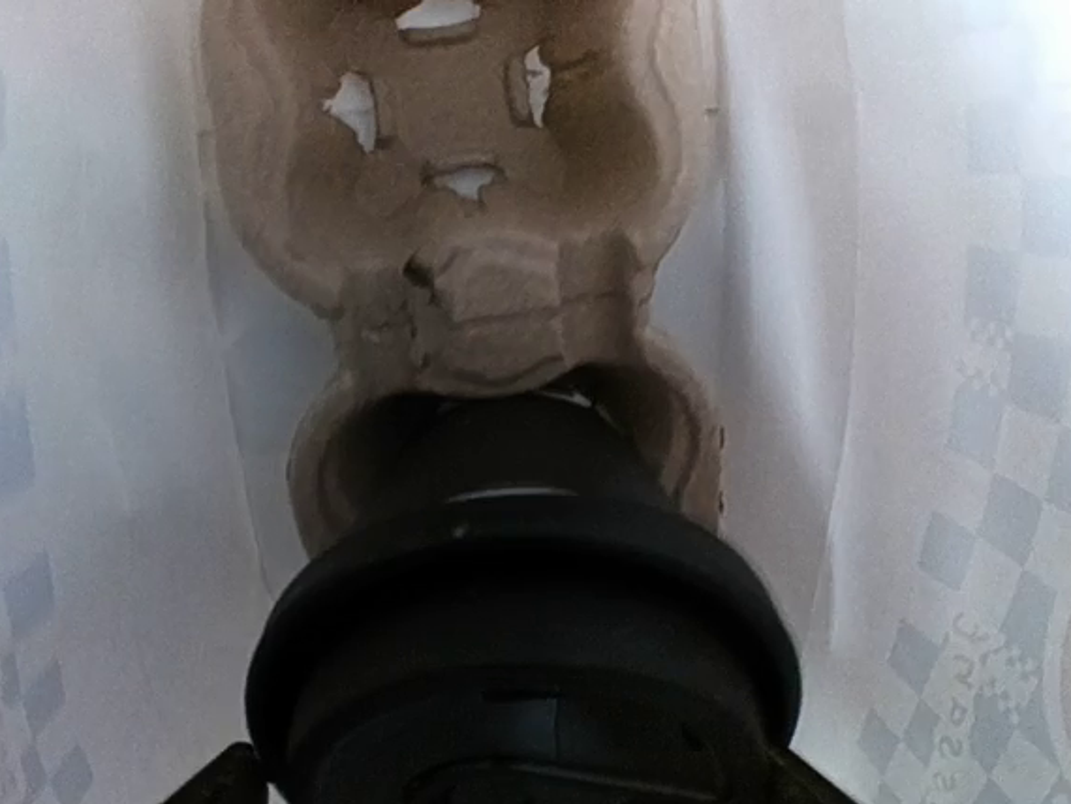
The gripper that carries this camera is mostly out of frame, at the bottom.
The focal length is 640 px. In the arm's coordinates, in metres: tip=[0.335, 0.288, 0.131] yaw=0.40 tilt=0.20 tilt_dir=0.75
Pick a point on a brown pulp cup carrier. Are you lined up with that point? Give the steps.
Brown pulp cup carrier: at (463, 177)
Spot straight below the gripper: (506, 787)
Error right in the image ~ 0.013 m (measured parallel to the ground, though from here the point appears left of the landing spot)
Error up in the image ~ 0.097 m
Image right, in the arm's axes = (cos(yaw), sin(yaw)) = (cos(0.40), sin(0.40)) = (0.921, 0.389)
Image up, in the arm's axes = (-sin(yaw), cos(yaw)) = (-0.389, 0.921)
Move = error right * image right + error up * image up = 0.013 * (0.921, 0.389) + 0.097 * (-0.389, 0.921) = (-0.026, 0.094) m
New position = tip + move = (0.335, 0.288) + (-0.026, 0.094) = (0.309, 0.382) m
Length of the move = sqrt((-0.026)**2 + 0.094**2) = 0.098 m
Lined up (within 0.02 m)? 0.098 >= 0.02, so no
